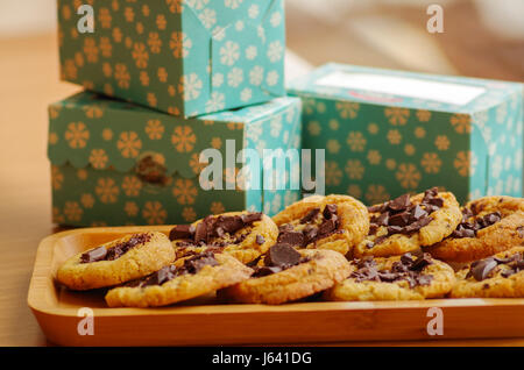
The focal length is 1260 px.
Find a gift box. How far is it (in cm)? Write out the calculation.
Pixel: (164, 162)
Edges: (52, 166), (299, 146)
Span in the image = sqrt((299 - 52)^2 + (166 - 146)^2) = 248 px
Physical span: about 15.5 cm
Depth = focal length * physical span / span in the image = 1260 * 15.5 / 248 = 78.8 cm
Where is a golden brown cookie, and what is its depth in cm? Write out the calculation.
Pixel: (181, 282)
Edges: (106, 301), (245, 265)
Span in the image = sqrt((245 - 106)^2 + (301 - 265)^2) = 144 px
Physical span: about 7.2 cm
Depth = focal length * physical span / span in the image = 1260 * 7.2 / 144 = 63.0 cm
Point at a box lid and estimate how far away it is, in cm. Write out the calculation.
Pixel: (143, 134)
Edges: (50, 136), (297, 104)
Span in the image = sqrt((297 - 50)^2 + (136 - 104)^2) = 249 px
Physical span: about 15.5 cm
Depth = focal length * physical span / span in the image = 1260 * 15.5 / 249 = 78.4 cm
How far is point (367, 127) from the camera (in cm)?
81.7
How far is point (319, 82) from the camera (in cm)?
86.0
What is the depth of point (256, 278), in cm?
63.9
